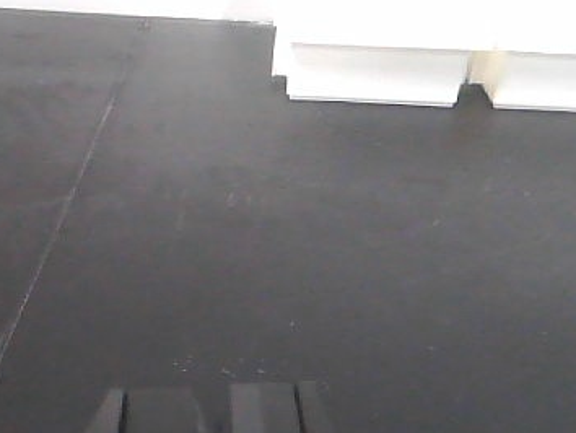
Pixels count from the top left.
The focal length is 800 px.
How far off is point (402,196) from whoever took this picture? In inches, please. 19.7
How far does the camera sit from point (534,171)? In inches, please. 21.4
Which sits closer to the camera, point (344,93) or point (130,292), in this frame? point (130,292)
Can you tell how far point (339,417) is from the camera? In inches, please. 13.0
